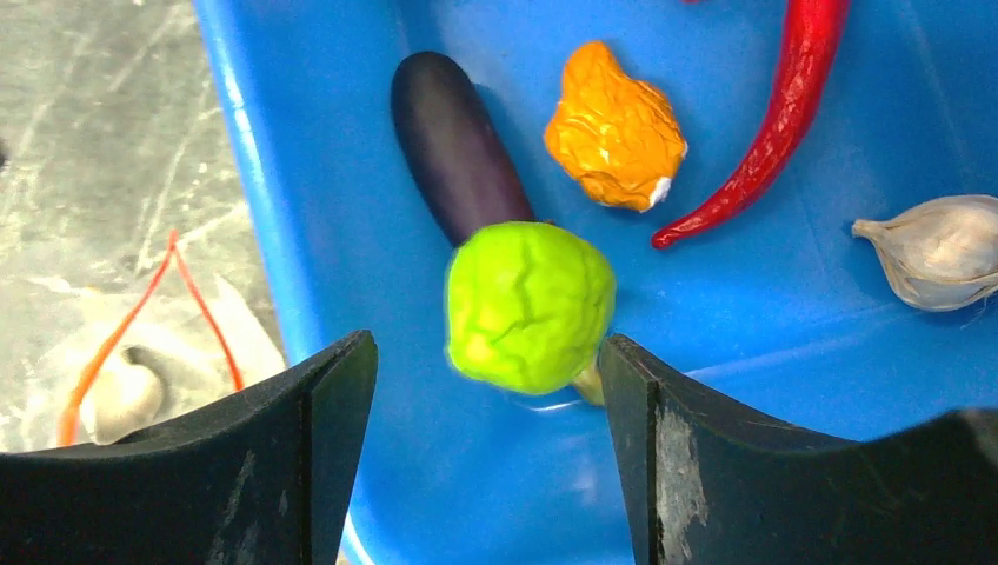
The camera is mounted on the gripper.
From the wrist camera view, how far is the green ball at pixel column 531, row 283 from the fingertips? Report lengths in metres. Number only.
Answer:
0.022
